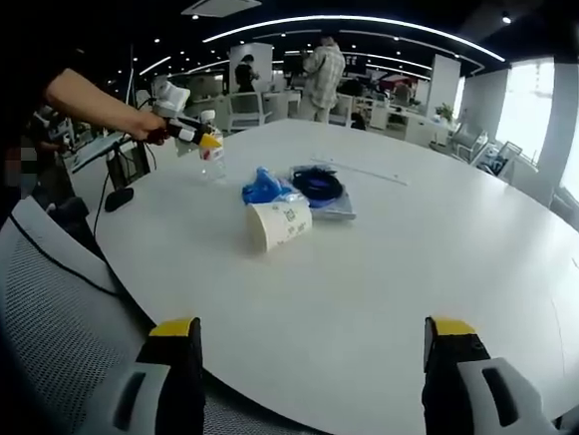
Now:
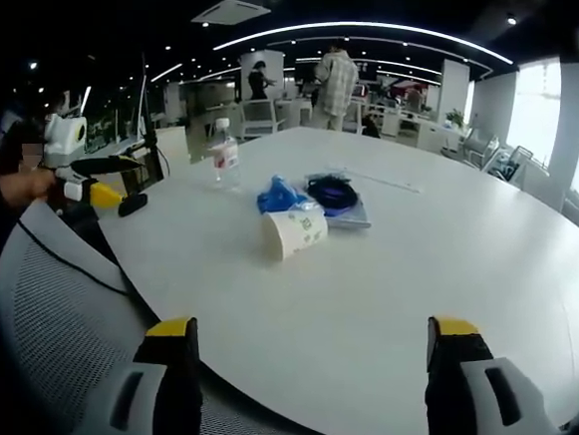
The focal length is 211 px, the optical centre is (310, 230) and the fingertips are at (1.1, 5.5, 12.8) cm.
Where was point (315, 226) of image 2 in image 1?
[299, 218]
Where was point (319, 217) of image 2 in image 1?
[303, 209]
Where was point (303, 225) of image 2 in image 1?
[287, 217]
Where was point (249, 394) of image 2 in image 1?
[237, 389]
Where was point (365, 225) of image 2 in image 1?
[350, 217]
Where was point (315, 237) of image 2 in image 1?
[299, 229]
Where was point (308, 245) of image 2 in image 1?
[292, 237]
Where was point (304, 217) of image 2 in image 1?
[288, 208]
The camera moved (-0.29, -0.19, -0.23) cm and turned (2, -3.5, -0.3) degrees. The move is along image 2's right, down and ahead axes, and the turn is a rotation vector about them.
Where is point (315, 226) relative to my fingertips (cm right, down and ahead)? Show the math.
Same point in image 1: (299, 218)
Lens distortion: small
Without the rotation = (299, 218) rotated by (-2, 3.5, 0.3) degrees = (312, 225)
Disparity in x = 312 − 315 = -3 px, too small to triangulate
Depth ≈ 31.3 cm
Right of the camera = (x − centre x) × depth ÷ focal length = (315 − 310) × 31.3 ÷ 211 = 0.7 cm
Down from the camera = (y − centre y) × depth ÷ focal length = (226 − 230) × 31.3 ÷ 211 = -0.6 cm
Offset = (right, down, depth) − fingertips = (0.7, -0.6, 31.3) − (1.1, 5.5, 12.8) = (-0.4, -6.1, 18.5) cm
Between the fingers? no
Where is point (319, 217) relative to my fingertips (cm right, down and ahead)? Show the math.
Same point in image 1: (303, 209)
Lens distortion: small
Without the rotation = (303, 209) rotated by (-2, 3.5, 0.3) degrees = (316, 216)
Disparity in x = 316 − 319 = -3 px, too small to triangulate
Depth ≈ 32.1 cm
Right of the camera = (x − centre x) × depth ÷ focal length = (319 − 310) × 32.1 ÷ 211 = 1.4 cm
Down from the camera = (y − centre y) × depth ÷ focal length = (217 − 230) × 32.1 ÷ 211 = -2.0 cm
Offset = (right, down, depth) − fingertips = (1.4, -2.0, 32.1) − (1.1, 5.5, 12.8) = (0.3, -7.5, 19.3) cm
Between the fingers? no
